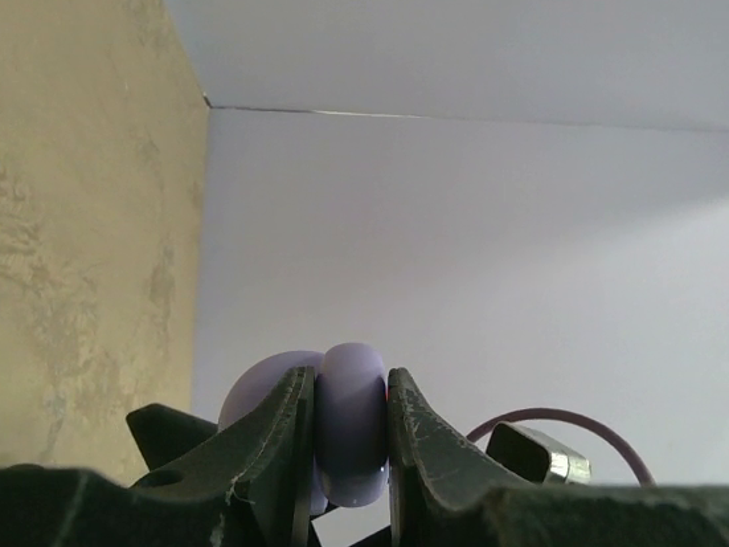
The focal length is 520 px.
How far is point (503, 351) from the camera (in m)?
0.781
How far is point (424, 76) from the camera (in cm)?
73.4
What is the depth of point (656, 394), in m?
0.798
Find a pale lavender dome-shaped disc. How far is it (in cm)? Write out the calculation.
Position in the image: (349, 409)
Opposite edges: (348, 343), (352, 506)
Size in pixels = sqrt((352 - 348)**2 + (506 - 343)**2) = 163 px
Actual size ~ 4.3 cm
Distance from the camera = focal length * actual size / size in pixels = 520 * 4.3 / 163 = 13.7 cm
